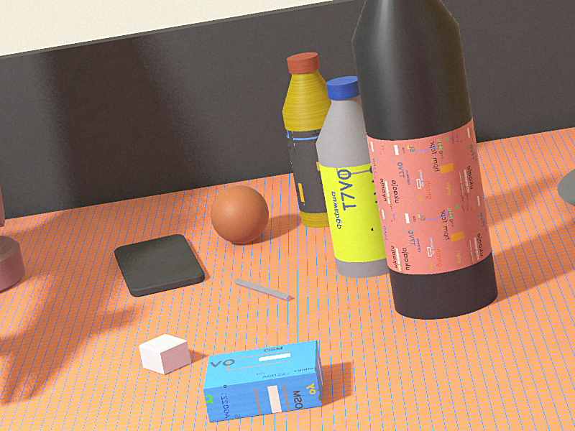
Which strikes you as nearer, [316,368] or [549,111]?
[316,368]

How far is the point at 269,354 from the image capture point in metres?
1.48

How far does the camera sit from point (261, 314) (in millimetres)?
1655

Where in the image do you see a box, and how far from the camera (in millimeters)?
[263, 381], 1433 millimeters

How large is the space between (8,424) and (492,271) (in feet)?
1.37

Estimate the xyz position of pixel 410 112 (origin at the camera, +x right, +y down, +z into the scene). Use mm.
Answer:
(98, -82, 1520)

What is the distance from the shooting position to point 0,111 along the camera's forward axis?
2063mm

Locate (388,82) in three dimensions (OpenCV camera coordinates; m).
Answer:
(0.080, -0.105, 1.518)

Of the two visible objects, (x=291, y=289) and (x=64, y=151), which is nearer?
(x=291, y=289)

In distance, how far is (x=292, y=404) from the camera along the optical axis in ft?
4.72

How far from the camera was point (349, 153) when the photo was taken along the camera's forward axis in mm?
1667

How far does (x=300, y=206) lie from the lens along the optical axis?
1876 millimetres

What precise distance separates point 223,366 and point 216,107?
635mm

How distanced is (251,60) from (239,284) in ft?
1.27

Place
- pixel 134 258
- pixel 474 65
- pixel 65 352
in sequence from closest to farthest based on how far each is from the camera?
pixel 65 352
pixel 134 258
pixel 474 65

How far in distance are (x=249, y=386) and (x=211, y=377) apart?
0.117 feet

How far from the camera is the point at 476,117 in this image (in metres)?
2.06

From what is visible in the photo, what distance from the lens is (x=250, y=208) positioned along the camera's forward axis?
182.9cm
